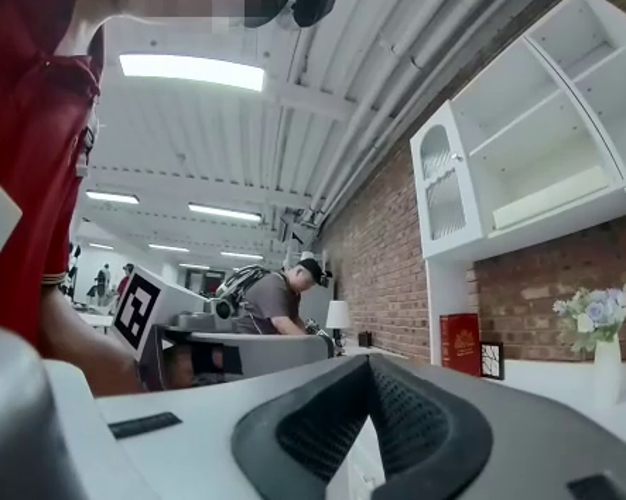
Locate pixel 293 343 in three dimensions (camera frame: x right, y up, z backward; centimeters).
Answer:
(-1.6, -6.7, -14.9)

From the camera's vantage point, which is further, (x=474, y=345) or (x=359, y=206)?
(x=359, y=206)

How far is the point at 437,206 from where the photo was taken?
0.738 metres

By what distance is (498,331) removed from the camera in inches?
25.70

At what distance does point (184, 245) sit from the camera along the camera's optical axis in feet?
15.648

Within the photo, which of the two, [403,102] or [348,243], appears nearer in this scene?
[403,102]

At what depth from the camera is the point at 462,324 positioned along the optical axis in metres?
0.673

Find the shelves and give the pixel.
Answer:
[580, 160]

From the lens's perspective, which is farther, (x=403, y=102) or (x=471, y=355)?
(x=403, y=102)

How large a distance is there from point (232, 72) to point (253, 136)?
115.8 centimetres

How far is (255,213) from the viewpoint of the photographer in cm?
367.8

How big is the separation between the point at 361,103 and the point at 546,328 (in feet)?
5.926

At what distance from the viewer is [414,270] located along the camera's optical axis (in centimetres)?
131.3

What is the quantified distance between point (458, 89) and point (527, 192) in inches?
38.55

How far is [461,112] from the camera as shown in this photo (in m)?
0.678

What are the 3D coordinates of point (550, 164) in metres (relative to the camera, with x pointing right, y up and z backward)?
(0.813, 0.318, -0.425)

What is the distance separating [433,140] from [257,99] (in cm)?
187.3

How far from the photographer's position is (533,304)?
1.682 feet
